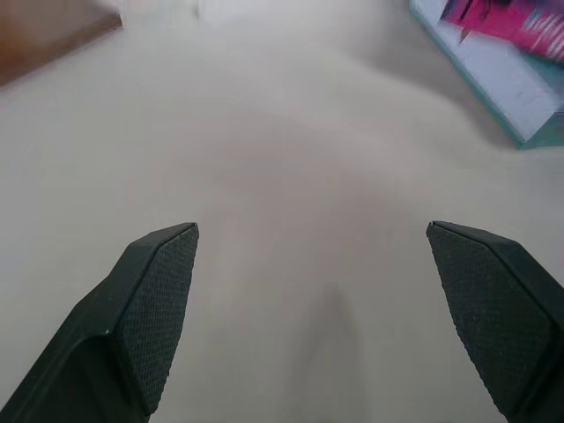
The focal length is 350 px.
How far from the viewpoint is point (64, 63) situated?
197mm

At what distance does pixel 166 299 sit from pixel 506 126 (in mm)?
210

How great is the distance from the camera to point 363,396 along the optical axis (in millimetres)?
107

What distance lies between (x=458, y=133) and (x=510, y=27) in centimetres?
6.8

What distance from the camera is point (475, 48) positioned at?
0.213 metres

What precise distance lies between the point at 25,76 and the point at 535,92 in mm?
277

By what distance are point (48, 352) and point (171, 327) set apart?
0.083 feet

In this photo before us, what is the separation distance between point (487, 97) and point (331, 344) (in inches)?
7.23

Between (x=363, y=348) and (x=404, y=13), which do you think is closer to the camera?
(x=363, y=348)

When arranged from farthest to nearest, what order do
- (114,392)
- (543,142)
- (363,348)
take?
(543,142) > (363,348) > (114,392)

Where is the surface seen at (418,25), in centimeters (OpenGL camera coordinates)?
(10.1, 13.8, -25.2)

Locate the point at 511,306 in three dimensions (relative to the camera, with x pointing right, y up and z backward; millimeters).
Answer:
(45, -18, -66)

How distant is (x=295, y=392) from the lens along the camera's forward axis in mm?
106

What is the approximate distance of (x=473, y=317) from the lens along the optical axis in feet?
0.263

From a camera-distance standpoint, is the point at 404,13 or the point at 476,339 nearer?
the point at 476,339

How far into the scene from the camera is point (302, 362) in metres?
0.112

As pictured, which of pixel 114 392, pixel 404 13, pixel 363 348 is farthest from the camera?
pixel 404 13

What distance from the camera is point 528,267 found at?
68mm

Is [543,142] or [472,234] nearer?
[472,234]

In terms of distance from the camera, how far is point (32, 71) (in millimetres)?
189

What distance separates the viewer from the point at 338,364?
11.2 centimetres

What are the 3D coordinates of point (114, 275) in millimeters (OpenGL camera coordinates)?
(-33, -12, -68)
